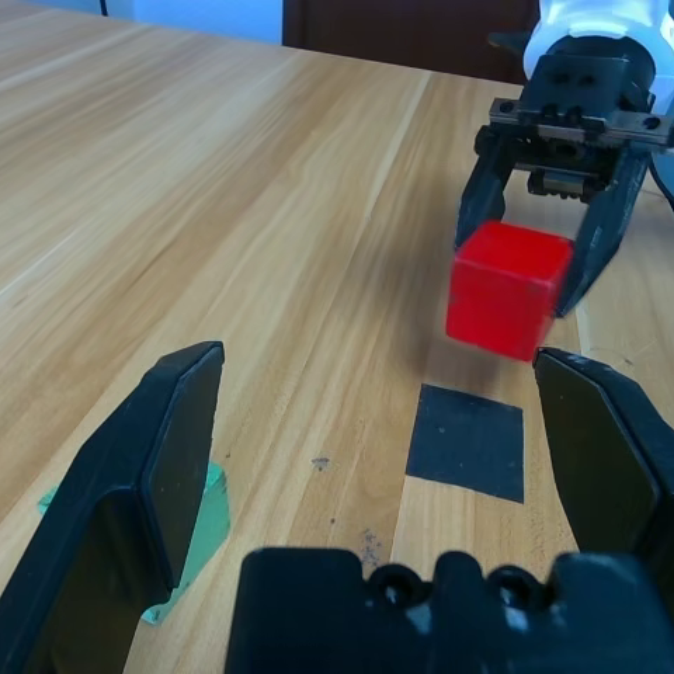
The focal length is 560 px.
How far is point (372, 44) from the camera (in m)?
0.999
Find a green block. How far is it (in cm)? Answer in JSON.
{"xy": [212, 520], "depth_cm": 18.2}
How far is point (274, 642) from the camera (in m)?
0.056
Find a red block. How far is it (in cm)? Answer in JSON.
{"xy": [509, 270], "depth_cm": 20.7}
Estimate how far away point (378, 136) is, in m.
0.503
